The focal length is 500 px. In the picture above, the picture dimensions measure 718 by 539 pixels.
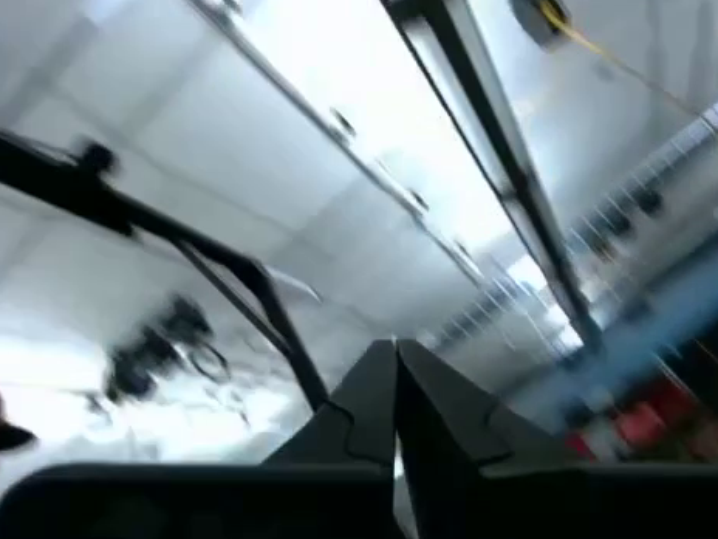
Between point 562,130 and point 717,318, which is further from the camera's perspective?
point 717,318

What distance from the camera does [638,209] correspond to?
3.937 meters

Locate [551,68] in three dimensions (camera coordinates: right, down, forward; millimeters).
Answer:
(1051, -1096, 2778)

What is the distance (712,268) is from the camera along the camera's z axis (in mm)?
4146

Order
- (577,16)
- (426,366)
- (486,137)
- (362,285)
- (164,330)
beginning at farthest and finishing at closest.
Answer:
(362,285)
(164,330)
(577,16)
(486,137)
(426,366)

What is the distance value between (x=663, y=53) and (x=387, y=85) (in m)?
1.765

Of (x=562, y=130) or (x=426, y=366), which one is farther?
(x=562, y=130)

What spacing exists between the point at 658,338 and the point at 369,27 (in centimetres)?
350.7

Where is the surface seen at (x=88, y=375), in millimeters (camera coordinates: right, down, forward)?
(-1677, 657, 3038)

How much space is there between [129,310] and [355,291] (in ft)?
4.973

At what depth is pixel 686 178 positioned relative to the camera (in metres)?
3.862

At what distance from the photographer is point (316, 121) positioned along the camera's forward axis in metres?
2.508

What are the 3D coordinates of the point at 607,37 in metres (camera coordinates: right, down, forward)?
(1.355, -1.265, 2.780)

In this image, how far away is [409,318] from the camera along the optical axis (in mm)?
4181

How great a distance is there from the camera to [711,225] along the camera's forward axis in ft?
14.059

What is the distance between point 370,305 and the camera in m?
3.835

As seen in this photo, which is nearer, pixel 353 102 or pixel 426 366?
pixel 426 366

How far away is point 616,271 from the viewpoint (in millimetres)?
4303

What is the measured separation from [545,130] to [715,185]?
6.268 ft

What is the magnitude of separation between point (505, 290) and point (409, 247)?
46.70 inches

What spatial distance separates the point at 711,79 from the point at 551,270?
1.793 metres

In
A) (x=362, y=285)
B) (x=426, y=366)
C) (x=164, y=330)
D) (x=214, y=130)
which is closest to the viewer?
(x=426, y=366)

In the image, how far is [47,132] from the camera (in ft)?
6.525
